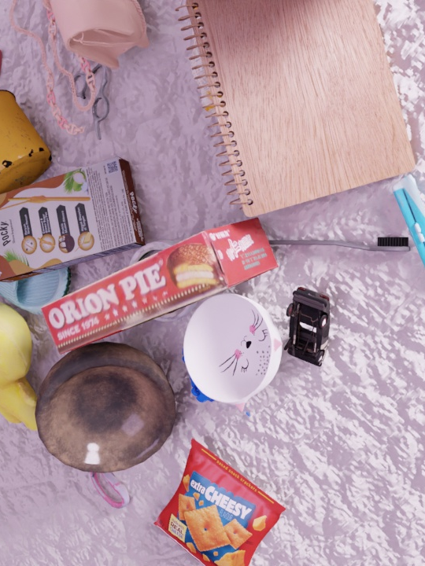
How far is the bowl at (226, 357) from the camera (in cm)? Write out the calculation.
Opposite edges: (234, 293), (234, 405)
Physical size: about 11.9 cm
Size in the image = 405 - 293 = 112 px
Focal length: about 720 px
Distance = focal length * physical size / size in the image = 720 * 11.9 / 112 = 76.5 cm
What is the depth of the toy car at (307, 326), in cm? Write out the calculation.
Opposite edges: (309, 289), (305, 361)
Physical size: about 7.3 cm
Size in the image = sqrt((309 - 305)^2 + (361 - 289)^2) = 72 px
Distance = focal length * physical size / size in the image = 720 * 7.3 / 72 = 73.0 cm
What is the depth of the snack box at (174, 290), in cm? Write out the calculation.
Opposite edges: (50, 335), (267, 237)
Physical size: about 25.1 cm
Size in the image = sqrt((267 - 50)^2 + (335 - 237)^2) = 238 px
Distance = focal length * physical size / size in the image = 720 * 25.1 / 238 = 75.9 cm
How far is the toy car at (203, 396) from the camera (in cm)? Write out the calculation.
Opposite edges: (181, 359), (250, 416)
Physical size: about 10.3 cm
Size in the image = sqrt((250 - 181)^2 + (416 - 359)^2) = 89 px
Distance = focal length * physical size / size in the image = 720 * 10.3 / 89 = 83.3 cm
